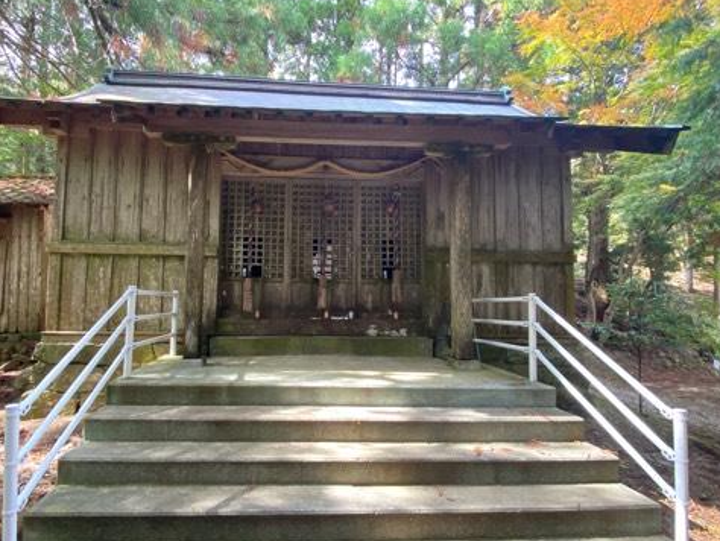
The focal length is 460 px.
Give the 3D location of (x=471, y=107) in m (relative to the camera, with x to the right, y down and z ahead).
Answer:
(1.47, -2.21, 6.42)

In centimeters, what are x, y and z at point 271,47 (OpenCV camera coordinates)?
(-252, -617, 1258)

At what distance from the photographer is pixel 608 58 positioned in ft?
35.0

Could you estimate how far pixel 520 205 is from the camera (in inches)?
238

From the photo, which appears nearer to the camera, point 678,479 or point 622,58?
point 678,479

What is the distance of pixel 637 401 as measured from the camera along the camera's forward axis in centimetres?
757

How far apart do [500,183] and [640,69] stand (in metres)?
6.77

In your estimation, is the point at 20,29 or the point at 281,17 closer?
the point at 20,29

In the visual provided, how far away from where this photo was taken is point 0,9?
6.32m

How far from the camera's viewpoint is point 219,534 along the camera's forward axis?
2.40m

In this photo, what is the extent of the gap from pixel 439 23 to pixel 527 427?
40.2ft

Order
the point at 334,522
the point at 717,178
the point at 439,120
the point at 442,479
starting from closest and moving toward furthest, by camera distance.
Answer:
the point at 334,522 → the point at 442,479 → the point at 439,120 → the point at 717,178

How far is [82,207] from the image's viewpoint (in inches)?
202

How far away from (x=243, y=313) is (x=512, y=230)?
359 centimetres

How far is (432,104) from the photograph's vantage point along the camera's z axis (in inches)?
253

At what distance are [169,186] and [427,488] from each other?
439 centimetres

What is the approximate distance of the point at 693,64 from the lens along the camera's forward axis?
18.0ft

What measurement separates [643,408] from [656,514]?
4.99 meters

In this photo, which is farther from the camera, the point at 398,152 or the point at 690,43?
the point at 690,43

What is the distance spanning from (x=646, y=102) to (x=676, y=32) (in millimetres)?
3707

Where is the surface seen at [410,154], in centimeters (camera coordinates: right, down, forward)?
(64, -155, 623)

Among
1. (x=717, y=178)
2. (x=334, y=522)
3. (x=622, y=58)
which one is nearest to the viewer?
(x=334, y=522)

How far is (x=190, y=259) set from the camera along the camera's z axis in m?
4.72
